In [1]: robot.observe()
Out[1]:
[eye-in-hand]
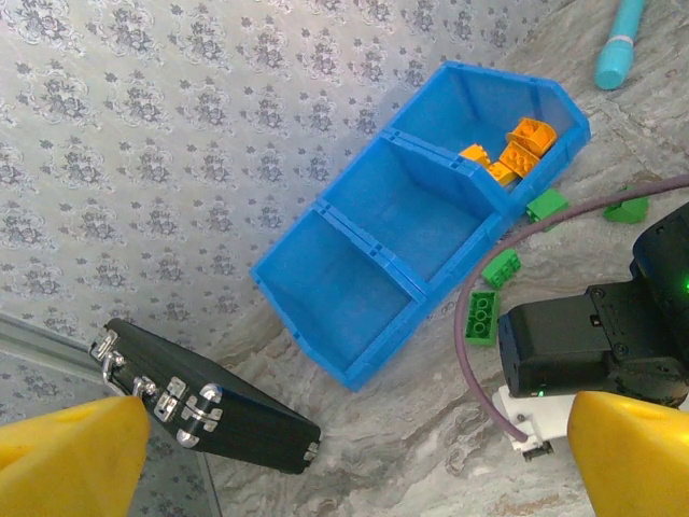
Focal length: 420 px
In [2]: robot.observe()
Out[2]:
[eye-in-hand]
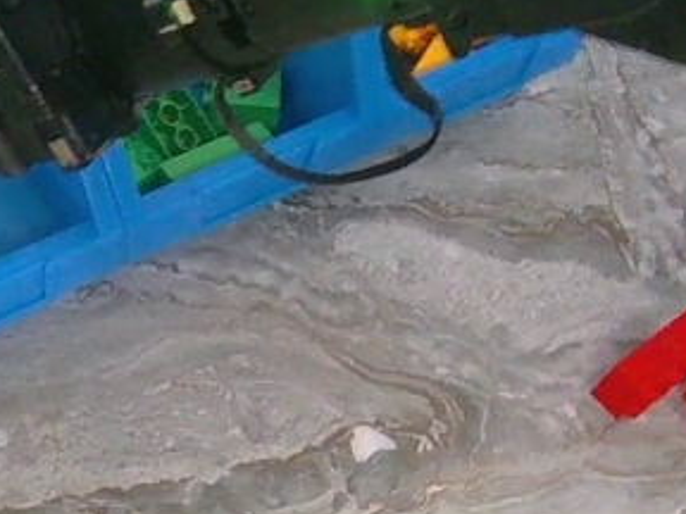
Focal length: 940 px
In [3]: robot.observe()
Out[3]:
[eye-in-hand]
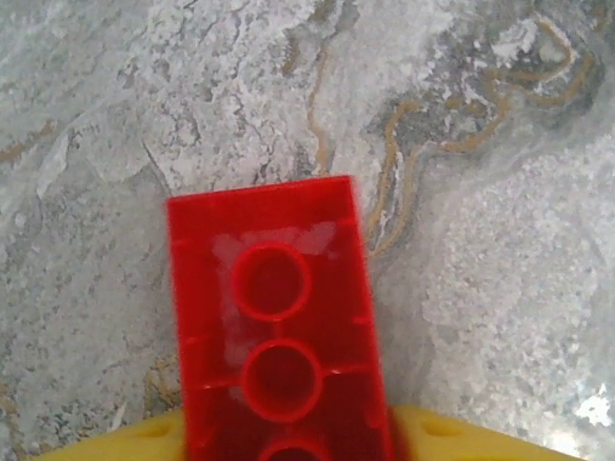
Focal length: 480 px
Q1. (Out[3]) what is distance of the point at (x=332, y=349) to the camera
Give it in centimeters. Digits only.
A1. 8.3

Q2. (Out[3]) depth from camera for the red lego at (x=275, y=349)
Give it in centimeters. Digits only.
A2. 8.3

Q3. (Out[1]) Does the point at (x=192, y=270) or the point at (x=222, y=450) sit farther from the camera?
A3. point at (x=192, y=270)

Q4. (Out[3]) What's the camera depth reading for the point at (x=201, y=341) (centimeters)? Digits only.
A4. 8.1

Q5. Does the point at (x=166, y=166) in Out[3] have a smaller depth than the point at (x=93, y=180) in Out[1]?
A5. yes

